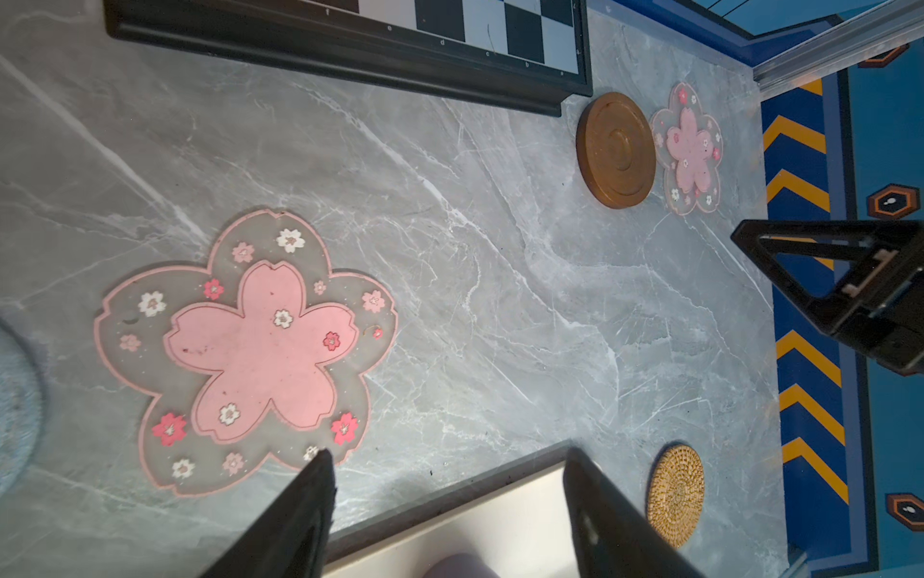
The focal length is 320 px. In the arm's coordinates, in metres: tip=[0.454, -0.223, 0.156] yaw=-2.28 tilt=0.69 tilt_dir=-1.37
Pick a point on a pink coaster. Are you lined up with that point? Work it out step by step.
Pink coaster: pixel (251, 340)
Going straight down, the gripper lands at: (354, 376)
Offset right in the picture ≈ -0.059 m
Offset up in the picture ≈ 0.026 m
Picture right, in the arm's axes = (cos(yaw), sin(yaw)) = (cos(-2.28), sin(-2.28)) = (-0.651, -0.759)
Picture up, in the arm's axes = (-sin(yaw), cos(yaw)) = (0.759, -0.651)
Move = offset right * picture right + offset up * picture up = -0.059 * (-0.651, -0.759) + 0.026 * (0.759, -0.651) = (0.058, 0.028) m
Goal = tip + move = (0.454, -0.223) + (0.058, 0.028) = (0.512, -0.195) m
Distance to move = sqrt(0.058^2 + 0.028^2) = 0.064 m
Lined up (within 0.02 m)? 0.064 >= 0.02, so no
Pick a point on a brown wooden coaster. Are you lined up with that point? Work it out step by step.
Brown wooden coaster: pixel (617, 159)
Going straight down, the gripper lands at: (354, 376)
Offset right in the picture ≈ 0.262 m
Offset up in the picture ≈ 0.185 m
Picture right, in the arm's axes = (cos(yaw), sin(yaw)) = (cos(-2.28), sin(-2.28)) = (-0.651, -0.759)
Picture up, in the arm's axes = (-sin(yaw), cos(yaw)) = (0.759, -0.651)
Move = offset right * picture right + offset up * picture up = 0.262 * (-0.651, -0.759) + 0.185 * (0.759, -0.651) = (-0.030, -0.319) m
Goal = tip + move = (0.454, -0.223) + (-0.030, -0.319) = (0.424, -0.542) m
Distance to move = sqrt((-0.030)^2 + (-0.319)^2) = 0.320 m
Lined up (within 0.02 m)? 0.320 >= 0.02, so no
